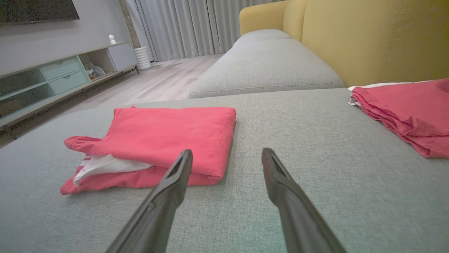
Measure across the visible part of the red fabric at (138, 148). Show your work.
Real size ≈ 18.9 cm
Endpoints: (82, 152), (230, 142)
Size in the image = √((230 - 82)² + (152 - 142)²) = 148 px
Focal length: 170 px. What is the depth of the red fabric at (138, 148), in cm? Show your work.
Distance from the camera = focal length · real size / size in the image = 170 · 18.9 / 148 = 21.7 cm
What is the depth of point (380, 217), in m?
0.141
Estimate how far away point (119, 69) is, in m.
2.463
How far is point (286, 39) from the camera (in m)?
1.217
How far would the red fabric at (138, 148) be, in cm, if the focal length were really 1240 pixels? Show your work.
Distance from the camera = focal length · real size / size in the image = 1240 · 18.9 / 148 = 158.4 cm
